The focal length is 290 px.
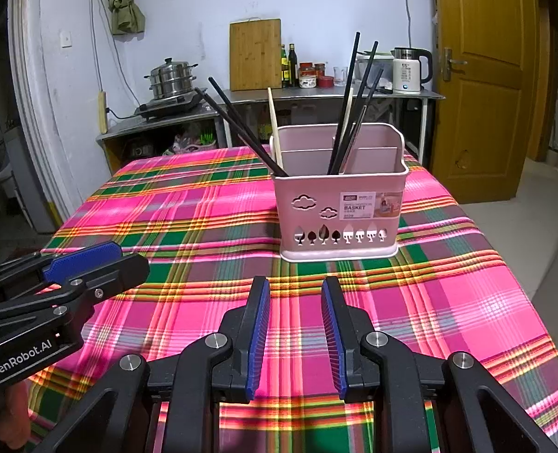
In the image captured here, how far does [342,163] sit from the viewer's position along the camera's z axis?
0.999 feet

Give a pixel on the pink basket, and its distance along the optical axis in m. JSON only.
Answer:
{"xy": [339, 205], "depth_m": 0.299}

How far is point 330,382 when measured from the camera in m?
0.213

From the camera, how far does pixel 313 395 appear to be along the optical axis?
0.205 meters

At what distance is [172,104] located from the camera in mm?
1267

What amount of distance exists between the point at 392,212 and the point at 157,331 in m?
0.289

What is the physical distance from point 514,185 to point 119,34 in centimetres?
293.3

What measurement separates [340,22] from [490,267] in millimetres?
1669

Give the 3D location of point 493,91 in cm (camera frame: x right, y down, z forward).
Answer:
(124.5, -78.4, 117.3)

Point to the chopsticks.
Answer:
[358, 98]

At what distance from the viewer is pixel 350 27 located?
136.9 cm

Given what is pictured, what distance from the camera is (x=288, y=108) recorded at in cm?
157.3

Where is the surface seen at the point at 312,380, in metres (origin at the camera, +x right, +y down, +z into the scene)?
(0.027, 0.132, 0.217)

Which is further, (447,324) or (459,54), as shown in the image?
(459,54)

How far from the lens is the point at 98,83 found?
1.202m

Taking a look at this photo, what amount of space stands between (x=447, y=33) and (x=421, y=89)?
37.5 centimetres

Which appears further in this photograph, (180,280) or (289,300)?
(180,280)

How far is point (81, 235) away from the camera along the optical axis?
17.29 inches

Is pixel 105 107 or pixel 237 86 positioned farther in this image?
pixel 237 86
